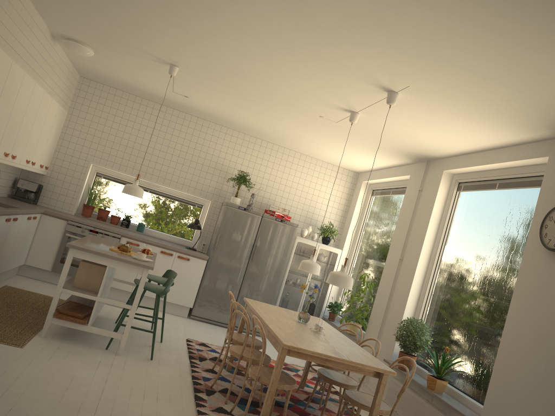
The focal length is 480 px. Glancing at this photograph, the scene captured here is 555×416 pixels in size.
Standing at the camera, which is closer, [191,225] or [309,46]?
[309,46]

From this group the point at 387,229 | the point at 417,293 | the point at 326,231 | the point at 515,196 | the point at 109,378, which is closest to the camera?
the point at 109,378

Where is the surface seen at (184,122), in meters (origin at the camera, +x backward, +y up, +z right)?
(-7.37, 1.25, -1.42)

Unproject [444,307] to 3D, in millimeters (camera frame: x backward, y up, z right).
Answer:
(-4991, -1075, 1731)

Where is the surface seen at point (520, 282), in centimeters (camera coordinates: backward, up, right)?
(-385, -63, 195)

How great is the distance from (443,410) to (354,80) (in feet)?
9.81

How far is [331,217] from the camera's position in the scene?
7.89 m

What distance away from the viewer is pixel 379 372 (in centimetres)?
365

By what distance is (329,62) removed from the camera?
3806mm

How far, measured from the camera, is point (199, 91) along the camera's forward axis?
589 cm

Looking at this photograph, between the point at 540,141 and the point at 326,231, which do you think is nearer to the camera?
the point at 540,141

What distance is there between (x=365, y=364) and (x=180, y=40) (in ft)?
10.3

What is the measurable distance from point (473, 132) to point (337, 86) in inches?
52.3

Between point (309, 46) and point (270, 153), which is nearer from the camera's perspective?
point (309, 46)

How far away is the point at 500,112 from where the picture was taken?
12.4 feet

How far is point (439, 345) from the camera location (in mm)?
4879

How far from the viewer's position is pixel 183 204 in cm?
753

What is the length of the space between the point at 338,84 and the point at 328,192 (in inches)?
149

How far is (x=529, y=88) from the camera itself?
3.23 meters

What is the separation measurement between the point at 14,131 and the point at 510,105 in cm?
479

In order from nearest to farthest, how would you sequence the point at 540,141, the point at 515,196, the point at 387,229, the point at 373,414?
the point at 373,414
the point at 540,141
the point at 515,196
the point at 387,229

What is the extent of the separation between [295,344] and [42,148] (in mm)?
4656

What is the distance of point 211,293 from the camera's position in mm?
6922
